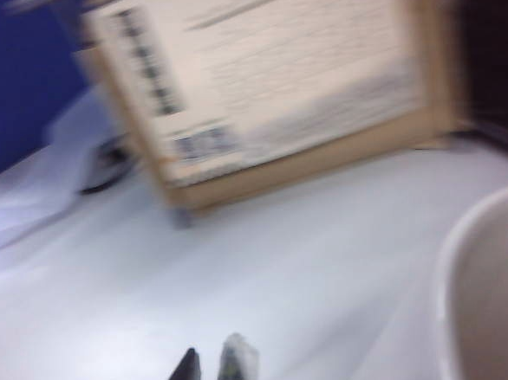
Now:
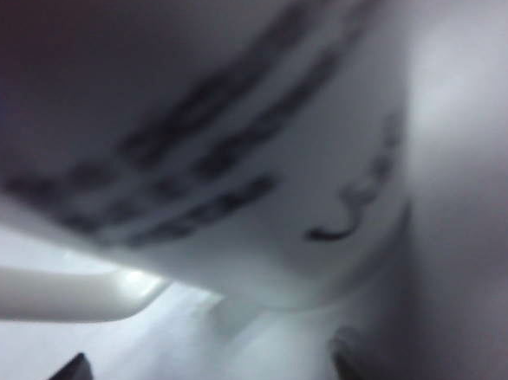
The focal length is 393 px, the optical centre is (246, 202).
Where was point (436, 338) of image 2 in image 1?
out of view
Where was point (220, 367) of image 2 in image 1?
out of view
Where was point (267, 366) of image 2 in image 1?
out of view
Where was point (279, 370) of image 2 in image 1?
out of view
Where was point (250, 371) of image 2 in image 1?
out of view
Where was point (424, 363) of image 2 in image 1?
out of view
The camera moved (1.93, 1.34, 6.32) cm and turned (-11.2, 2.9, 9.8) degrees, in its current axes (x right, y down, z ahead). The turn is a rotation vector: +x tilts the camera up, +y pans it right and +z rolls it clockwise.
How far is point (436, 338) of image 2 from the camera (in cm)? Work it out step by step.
Same point in image 1: out of view, so can't triangulate
Depth by eye ≈ 9.7 cm
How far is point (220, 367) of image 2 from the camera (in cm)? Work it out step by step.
Same point in image 1: out of view, so can't triangulate
Depth by eye ≈ 11.6 cm
